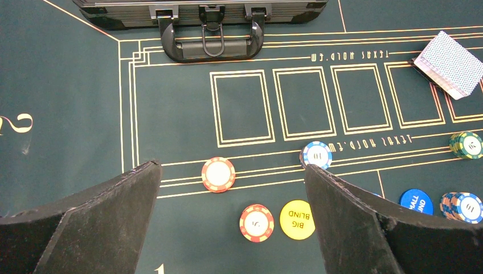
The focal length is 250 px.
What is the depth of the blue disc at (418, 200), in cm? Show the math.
Actual size ≈ 4.6 cm
Opposite edges: (402, 195), (432, 205)
Apparent size = sqrt((432 - 402)^2 + (205 - 195)^2) = 32 px
Depth = focal length * actual size / apparent size = 250 * 4.6 / 32 = 35.9 cm
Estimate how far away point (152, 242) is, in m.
0.295
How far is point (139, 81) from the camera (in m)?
0.333
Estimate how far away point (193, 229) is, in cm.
30.4
